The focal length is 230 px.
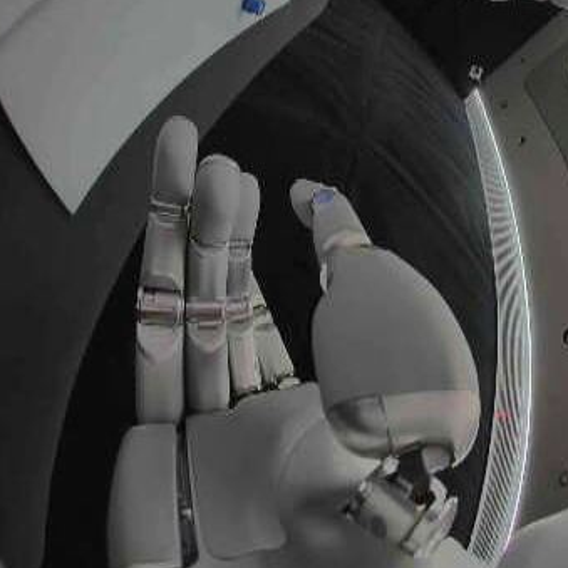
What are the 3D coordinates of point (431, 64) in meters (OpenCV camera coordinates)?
(1.521, -1.807, 1.568)

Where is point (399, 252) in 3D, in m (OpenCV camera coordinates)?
(0.480, -0.100, 0.858)

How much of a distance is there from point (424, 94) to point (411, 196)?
1023mm

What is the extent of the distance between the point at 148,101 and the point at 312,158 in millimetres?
687

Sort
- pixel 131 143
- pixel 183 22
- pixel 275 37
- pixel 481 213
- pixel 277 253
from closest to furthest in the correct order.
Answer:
pixel 183 22 < pixel 131 143 < pixel 275 37 < pixel 277 253 < pixel 481 213

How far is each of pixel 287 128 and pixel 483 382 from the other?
169.3 centimetres

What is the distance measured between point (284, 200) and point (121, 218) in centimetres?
54.1

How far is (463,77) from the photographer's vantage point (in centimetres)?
172.3

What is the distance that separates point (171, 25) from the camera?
0.361 ft

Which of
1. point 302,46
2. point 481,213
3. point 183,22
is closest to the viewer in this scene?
point 183,22

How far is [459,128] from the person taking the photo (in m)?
1.523

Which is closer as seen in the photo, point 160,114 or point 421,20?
point 160,114

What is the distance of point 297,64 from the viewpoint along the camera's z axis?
79.3cm

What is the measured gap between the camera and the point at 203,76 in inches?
7.72

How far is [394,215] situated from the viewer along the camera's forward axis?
883mm

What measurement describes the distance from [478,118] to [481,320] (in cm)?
202.7

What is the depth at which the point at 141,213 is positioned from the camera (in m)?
0.231

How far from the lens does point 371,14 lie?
1227 millimetres

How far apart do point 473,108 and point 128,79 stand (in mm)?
3263

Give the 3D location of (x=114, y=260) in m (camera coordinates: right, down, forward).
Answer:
(-0.187, -0.016, 0.211)

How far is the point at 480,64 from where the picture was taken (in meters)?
1.484

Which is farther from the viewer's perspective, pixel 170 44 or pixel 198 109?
pixel 198 109
